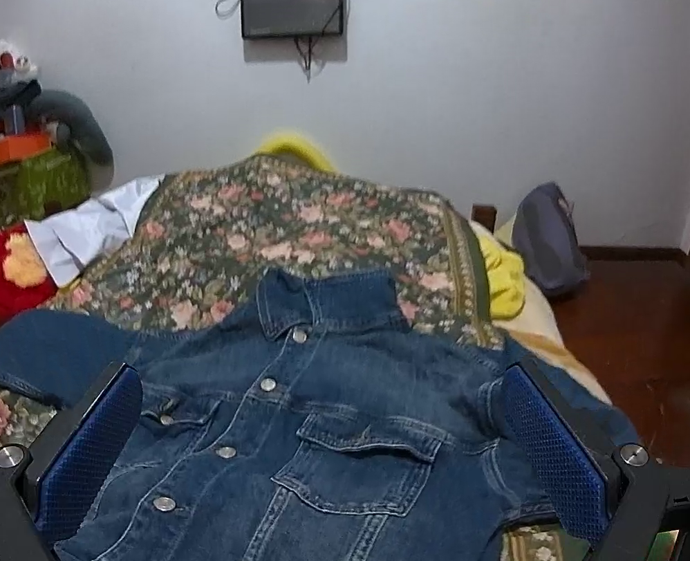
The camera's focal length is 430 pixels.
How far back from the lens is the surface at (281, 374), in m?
Approx. 0.471 metres.
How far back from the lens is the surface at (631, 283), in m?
Approx. 1.681 metres.
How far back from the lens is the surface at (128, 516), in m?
Approx. 0.259 metres.
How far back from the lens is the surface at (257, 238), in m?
Approx. 0.869 metres.
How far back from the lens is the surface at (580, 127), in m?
Approx. 1.585 metres.
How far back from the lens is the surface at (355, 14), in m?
Approx. 1.416 metres.
